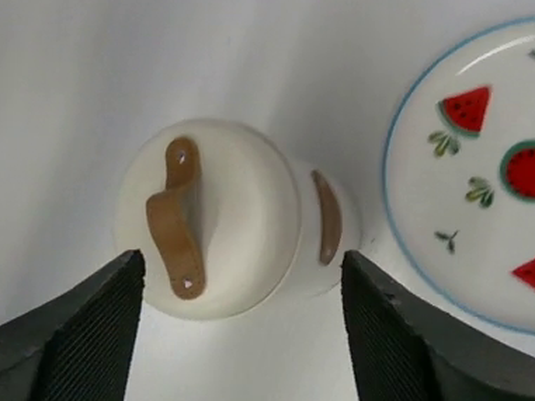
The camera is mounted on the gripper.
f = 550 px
### Operator question: is the brown strap located at (170, 209) on the right of the gripper? Answer yes or no.
No

### What's the along-axis gap between the gripper tips and the lid located at (229, 218)? Answer in a sentence.
For the fingertips to be even with the lid located at (229, 218), the arm must advance 8.1 centimetres.

### What's the left-right separation from the fingertips to the lid located at (229, 218)? Answer in a sentence.
With respect to the gripper tips, the lateral displacement of the lid located at (229, 218) is 0.7 centimetres left.

